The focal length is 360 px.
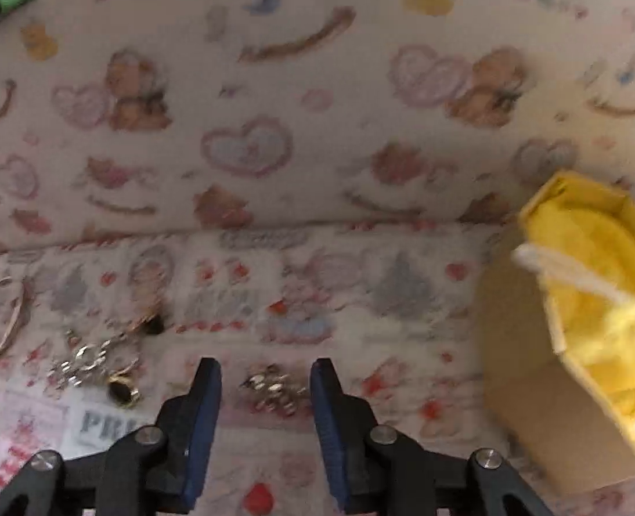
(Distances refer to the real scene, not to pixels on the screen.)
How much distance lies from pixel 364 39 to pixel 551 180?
0.294 ft

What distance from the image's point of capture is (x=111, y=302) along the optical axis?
161 mm

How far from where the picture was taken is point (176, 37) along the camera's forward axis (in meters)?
0.095

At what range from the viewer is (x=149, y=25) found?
0.090m

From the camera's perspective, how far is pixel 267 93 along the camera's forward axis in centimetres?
11.7

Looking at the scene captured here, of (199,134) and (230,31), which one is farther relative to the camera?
(199,134)

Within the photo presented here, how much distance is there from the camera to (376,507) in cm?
6.7

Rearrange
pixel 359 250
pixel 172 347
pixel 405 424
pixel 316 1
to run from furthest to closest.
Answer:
pixel 359 250 → pixel 172 347 → pixel 405 424 → pixel 316 1

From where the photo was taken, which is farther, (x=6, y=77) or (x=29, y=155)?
(x=29, y=155)

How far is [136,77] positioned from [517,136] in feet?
0.495

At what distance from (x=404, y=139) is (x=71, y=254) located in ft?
0.651

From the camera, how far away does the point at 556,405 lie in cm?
7.9

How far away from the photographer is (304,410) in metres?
0.124

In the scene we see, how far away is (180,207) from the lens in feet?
0.548

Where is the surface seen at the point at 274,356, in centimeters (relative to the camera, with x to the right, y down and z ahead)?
(-1.7, 3.9, 13.8)

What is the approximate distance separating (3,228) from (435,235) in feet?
0.878

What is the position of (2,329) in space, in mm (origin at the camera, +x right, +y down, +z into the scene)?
(-194, 43, 153)

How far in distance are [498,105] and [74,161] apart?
7.33 inches

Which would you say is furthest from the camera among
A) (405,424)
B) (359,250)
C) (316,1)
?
(359,250)

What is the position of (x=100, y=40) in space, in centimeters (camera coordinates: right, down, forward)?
(-7.2, -7.9, 9.0)

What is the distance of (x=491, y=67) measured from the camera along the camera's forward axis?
102 mm

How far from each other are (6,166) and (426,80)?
8.03 inches
